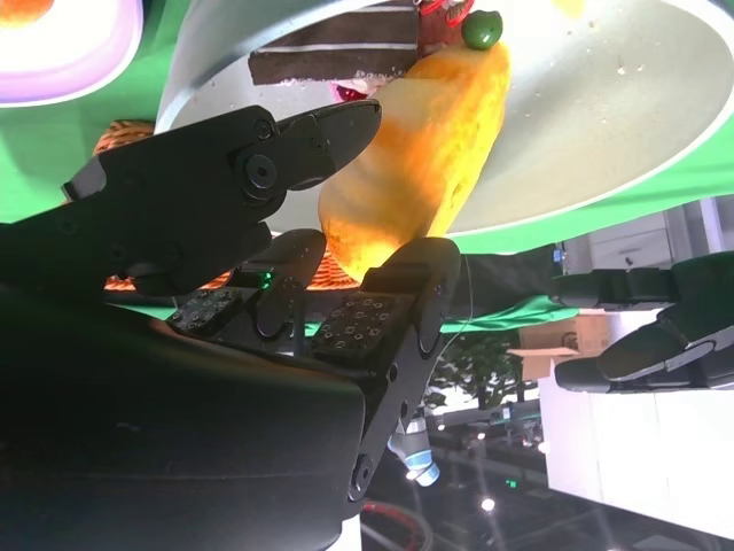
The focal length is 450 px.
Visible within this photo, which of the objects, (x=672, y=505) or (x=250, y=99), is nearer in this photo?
(x=250, y=99)

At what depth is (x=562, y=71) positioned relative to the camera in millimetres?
208

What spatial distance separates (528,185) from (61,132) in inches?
11.89

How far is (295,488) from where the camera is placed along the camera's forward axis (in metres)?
0.07

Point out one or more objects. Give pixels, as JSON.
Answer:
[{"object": "bread", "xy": [424, 150]}]

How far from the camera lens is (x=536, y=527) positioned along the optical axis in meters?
4.46

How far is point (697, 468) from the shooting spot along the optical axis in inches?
78.43

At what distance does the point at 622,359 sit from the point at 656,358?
1.8cm

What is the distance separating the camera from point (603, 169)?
21.8 centimetres

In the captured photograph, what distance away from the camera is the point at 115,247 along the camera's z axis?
0.216 ft

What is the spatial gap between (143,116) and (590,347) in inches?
91.03

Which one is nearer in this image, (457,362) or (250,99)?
(250,99)

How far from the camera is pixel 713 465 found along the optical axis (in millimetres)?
1941

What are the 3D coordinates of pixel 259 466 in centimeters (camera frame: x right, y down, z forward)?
(-1.6, 2.7, 6.2)

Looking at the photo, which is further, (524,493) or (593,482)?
(524,493)

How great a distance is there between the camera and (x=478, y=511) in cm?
489.8

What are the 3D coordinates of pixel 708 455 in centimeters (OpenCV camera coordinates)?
(148.9, 80.2, 195.8)
